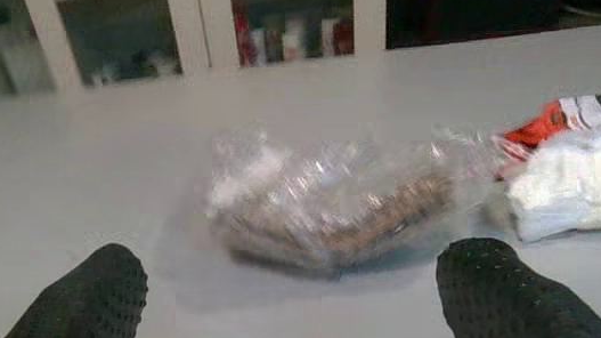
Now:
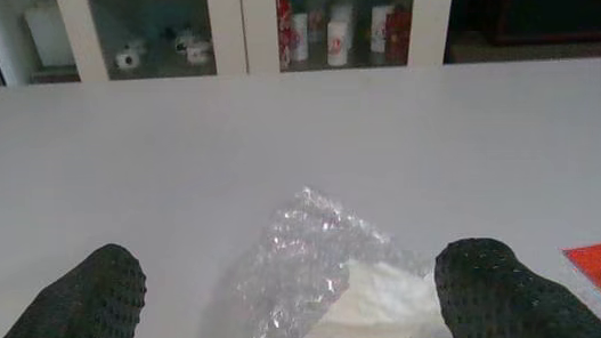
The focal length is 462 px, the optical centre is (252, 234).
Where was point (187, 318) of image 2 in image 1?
[164, 211]
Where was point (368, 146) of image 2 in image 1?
[305, 108]
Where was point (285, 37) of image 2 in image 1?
[244, 49]
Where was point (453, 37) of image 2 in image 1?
[392, 37]
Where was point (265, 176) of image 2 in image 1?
[222, 132]
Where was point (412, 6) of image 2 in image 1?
[353, 15]
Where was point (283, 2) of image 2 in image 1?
[240, 20]
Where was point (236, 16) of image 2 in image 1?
[199, 34]
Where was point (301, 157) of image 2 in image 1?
[251, 119]
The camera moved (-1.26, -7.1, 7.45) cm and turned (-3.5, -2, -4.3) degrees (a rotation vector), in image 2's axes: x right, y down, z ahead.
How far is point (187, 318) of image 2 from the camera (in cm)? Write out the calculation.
Match in image 1: (164, 211)
Lens distortion: small
Corrected for the turn = (164, 211) rotated by (3.5, 2, 4.3) degrees = (183, 177)
Shift in y = 177 - 318 = -141 px
Pixels from centre = 177 - 234 = -57 px
Depth = (focal length * move down - pixels from centre * move ahead) / shift = (462 * (-7.1) - (-57) * 7.45) / (-141) = (-3280.2 - (-424.65)) / (-141) = -2855.55 / (-141) = 20.3 cm
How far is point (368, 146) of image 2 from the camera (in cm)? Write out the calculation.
Match in image 1: (305, 108)
Lens distortion: small
Corrected for the turn = (305, 108) rotated by (3.5, 2, 4.3) degrees = (333, 82)
Shift in y = 82 - 146 = -64 px
Pixels from centre = 82 - 234 = -152 px
Depth = (focal length * move down - pixels from centre * move ahead) / shift = (462 * (-7.1) - (-152) * 7.45) / (-64) = (-3280.2 - (-1132.4)) / (-64) = -2147.8 / (-64) = 33.6 cm
